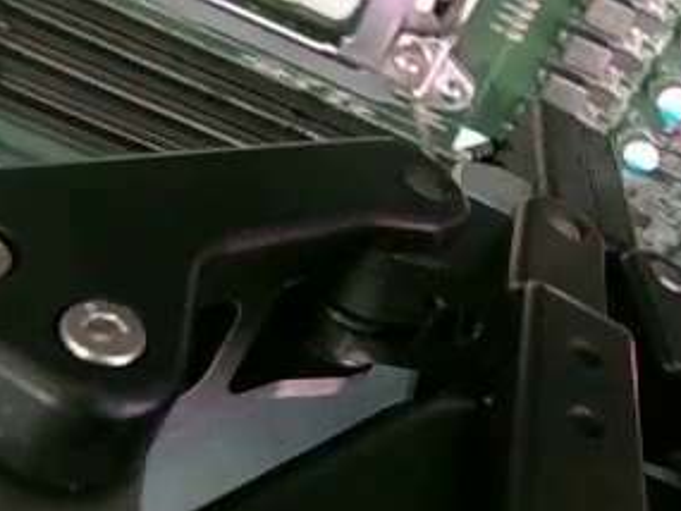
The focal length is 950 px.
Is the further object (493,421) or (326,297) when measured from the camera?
(326,297)

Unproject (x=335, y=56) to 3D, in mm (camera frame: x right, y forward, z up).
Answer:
(-1, 216, 45)

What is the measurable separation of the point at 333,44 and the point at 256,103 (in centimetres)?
2.7

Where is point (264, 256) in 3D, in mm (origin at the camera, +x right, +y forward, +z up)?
(-7, 97, 0)

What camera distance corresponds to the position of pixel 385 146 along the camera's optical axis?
4.67 inches

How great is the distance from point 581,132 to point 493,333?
0.066 meters

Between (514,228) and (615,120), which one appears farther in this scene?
(615,120)

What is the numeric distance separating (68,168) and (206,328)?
2.2 cm

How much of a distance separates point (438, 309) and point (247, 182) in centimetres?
2.8

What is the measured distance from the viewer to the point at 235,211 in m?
0.097

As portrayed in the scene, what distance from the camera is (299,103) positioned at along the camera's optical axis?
227 millimetres

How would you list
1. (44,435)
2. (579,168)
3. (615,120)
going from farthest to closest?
(615,120) > (579,168) > (44,435)

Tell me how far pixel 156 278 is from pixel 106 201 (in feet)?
0.036

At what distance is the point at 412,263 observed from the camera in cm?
11.0

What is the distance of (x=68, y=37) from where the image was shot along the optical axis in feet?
0.741

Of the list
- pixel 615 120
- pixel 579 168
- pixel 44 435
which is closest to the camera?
pixel 44 435

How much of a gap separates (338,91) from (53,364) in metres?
0.160

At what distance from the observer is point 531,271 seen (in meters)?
0.107

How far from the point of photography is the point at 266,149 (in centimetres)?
10.8

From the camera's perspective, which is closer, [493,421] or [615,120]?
[493,421]

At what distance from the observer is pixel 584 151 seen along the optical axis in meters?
0.148

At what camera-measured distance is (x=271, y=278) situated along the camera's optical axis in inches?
3.99

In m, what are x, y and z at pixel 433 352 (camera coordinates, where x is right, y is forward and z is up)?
(0.011, 0.114, -0.012)
